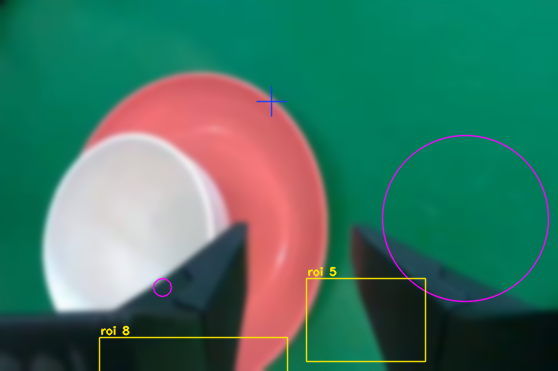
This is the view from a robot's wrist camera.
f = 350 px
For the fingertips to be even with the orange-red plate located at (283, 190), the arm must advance fifteen centimetres.
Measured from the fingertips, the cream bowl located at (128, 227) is twenty-three centimetres away.
